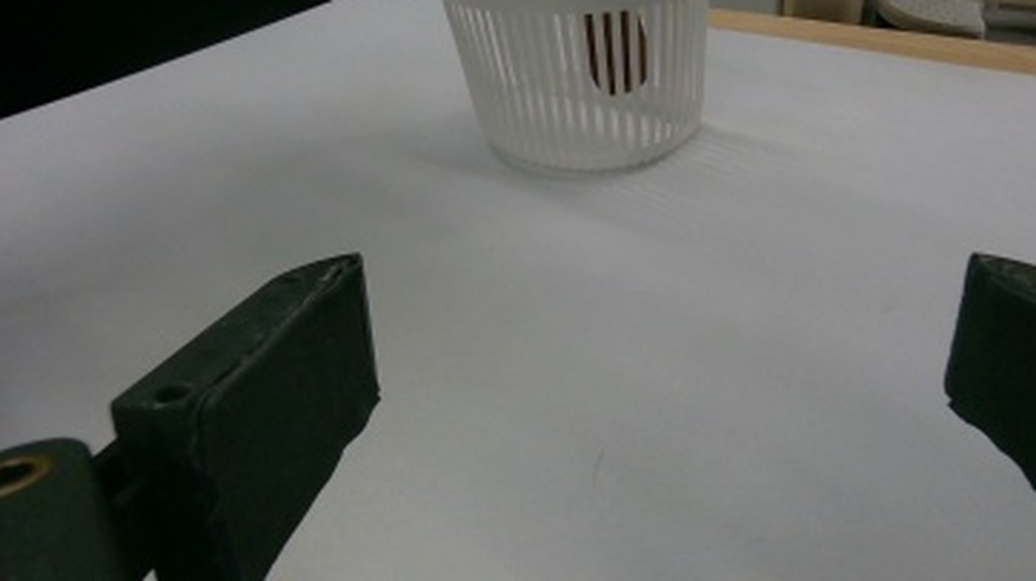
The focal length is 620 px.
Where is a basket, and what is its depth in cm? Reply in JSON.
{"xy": [582, 52], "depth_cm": 27.3}
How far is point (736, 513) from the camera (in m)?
0.17
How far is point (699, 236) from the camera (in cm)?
26.8
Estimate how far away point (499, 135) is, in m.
0.33
